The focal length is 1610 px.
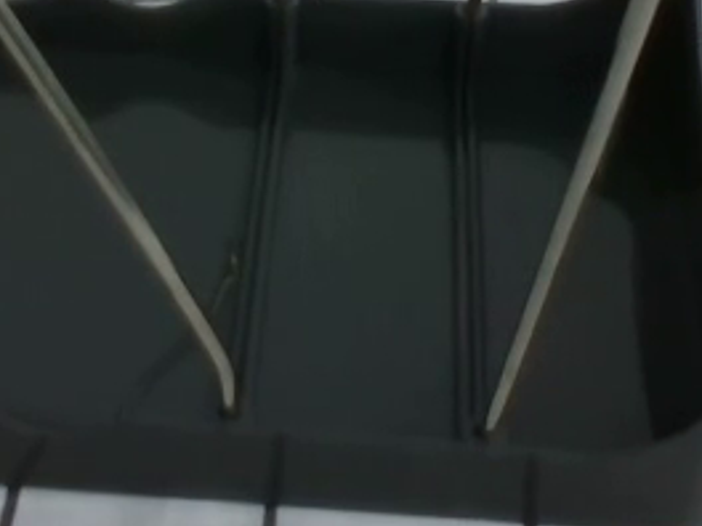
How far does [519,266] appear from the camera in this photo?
36.3cm

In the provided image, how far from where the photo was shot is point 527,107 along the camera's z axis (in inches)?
15.76

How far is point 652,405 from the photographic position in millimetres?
335

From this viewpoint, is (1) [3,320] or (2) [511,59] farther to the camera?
(2) [511,59]

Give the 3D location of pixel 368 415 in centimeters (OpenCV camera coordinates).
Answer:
(0.3, 3.1, 32.8)

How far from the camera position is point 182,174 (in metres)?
0.377

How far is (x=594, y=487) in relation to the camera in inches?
11.74

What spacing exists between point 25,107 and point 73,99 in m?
0.012

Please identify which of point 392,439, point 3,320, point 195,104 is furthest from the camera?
point 195,104

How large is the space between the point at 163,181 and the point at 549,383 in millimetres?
103

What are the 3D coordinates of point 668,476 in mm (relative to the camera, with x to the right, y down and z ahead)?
(58, 39, 298)

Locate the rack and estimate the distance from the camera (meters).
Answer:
[256,256], 0.359 meters

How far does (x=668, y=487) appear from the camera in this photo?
300 millimetres

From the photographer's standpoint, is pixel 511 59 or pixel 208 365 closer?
pixel 208 365

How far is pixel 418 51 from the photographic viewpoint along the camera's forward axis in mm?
402

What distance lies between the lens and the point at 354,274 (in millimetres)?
357

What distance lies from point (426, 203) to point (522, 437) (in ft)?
0.234

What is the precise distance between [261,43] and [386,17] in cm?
3.2
